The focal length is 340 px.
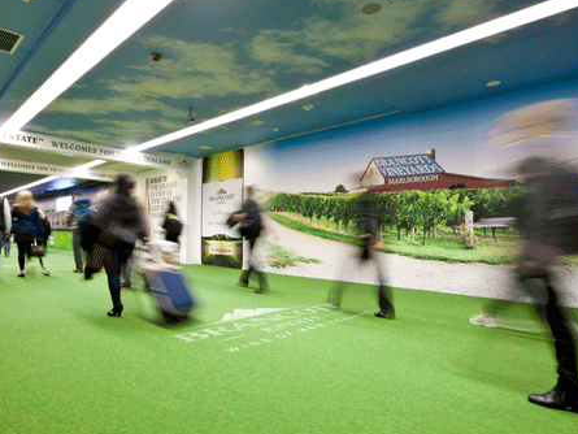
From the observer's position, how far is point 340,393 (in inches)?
82.1

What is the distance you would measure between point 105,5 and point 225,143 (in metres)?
5.96

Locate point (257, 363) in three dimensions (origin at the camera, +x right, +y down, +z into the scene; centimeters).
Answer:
(-24, 109, 249)

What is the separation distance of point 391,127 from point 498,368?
575 centimetres

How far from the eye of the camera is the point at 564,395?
204 cm

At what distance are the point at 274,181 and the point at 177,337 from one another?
6.84m

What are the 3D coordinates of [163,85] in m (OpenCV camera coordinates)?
(-2.25, -2.33, 5.87)

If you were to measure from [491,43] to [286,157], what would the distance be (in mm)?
5264

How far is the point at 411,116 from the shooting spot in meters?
7.35

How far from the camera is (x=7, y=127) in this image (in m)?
7.74

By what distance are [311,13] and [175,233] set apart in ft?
12.3

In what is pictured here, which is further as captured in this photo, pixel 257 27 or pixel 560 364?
pixel 257 27

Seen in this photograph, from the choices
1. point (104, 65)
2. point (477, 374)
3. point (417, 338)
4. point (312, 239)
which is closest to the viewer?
point (477, 374)

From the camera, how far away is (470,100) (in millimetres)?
6714

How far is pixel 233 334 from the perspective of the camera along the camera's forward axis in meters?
3.15

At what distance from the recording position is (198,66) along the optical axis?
5292 millimetres

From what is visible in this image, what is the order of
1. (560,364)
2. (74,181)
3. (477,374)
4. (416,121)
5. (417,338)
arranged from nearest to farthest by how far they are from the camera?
(560,364) → (477,374) → (417,338) → (416,121) → (74,181)

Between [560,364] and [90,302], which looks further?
[90,302]

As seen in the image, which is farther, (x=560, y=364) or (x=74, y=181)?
(x=74, y=181)

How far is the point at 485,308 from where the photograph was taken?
14.5 feet

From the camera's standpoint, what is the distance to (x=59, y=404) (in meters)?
1.69

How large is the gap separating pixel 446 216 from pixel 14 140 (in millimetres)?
10060

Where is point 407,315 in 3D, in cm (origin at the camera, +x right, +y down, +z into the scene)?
(146, 124, 444)
